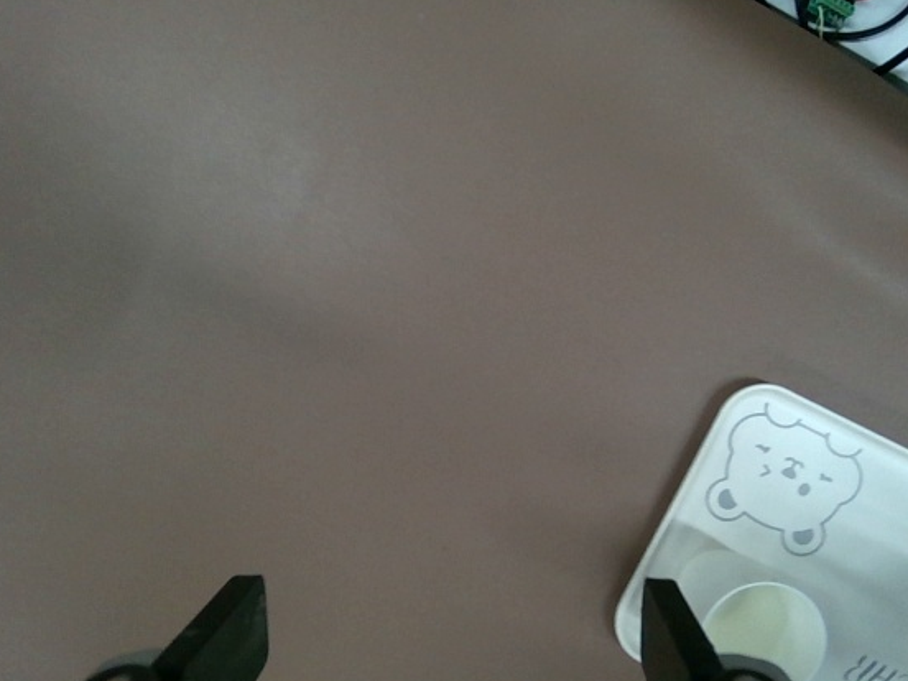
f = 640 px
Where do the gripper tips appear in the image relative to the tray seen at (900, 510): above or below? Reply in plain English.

The gripper tips appear below the tray seen at (900, 510) in the image.

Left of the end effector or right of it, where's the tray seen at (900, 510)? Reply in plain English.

To reach the tray seen at (900, 510), the hand has to go right.

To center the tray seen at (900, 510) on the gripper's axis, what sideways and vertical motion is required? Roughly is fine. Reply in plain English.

The alignment correction needed for the tray seen at (900, 510) in gripper coordinates is 0.30 meters to the right and 0.06 meters down.

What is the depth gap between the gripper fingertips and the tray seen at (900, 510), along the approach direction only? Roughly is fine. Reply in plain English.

To be level with the tray seen at (900, 510), the gripper must still advance 0.29 meters.

